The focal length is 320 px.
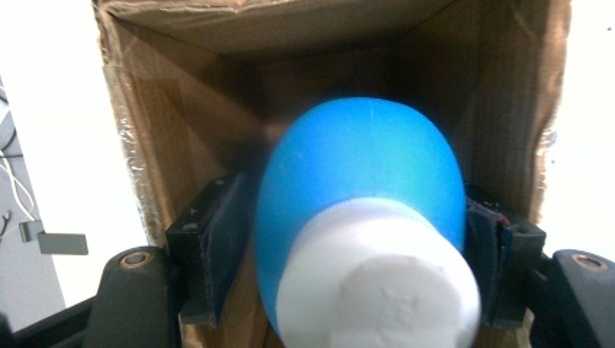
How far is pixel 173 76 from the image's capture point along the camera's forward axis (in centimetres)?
9.3

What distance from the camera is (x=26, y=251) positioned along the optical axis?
29.6 centimetres

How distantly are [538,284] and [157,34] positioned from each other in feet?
0.360

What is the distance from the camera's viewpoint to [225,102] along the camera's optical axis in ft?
0.468

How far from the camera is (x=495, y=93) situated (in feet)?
0.288

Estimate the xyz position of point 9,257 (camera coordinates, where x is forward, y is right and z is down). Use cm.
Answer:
(29.9, -28.5, 7.9)

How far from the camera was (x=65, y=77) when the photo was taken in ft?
0.828

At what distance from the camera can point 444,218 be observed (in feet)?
0.243

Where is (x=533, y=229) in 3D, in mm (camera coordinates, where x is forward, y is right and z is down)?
(66, 47, 12)

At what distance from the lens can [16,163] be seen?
0.279 m

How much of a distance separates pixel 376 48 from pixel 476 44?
5.00 inches

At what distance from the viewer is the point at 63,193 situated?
10.97 inches

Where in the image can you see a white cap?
(363,232)

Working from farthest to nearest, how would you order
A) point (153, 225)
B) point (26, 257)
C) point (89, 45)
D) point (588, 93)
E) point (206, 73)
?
point (26, 257) > point (89, 45) > point (588, 93) > point (206, 73) > point (153, 225)

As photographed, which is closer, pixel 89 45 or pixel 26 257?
pixel 89 45

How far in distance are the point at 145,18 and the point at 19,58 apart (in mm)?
273

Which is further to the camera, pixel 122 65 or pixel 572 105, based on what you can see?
pixel 572 105

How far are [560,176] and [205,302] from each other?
27.2 cm
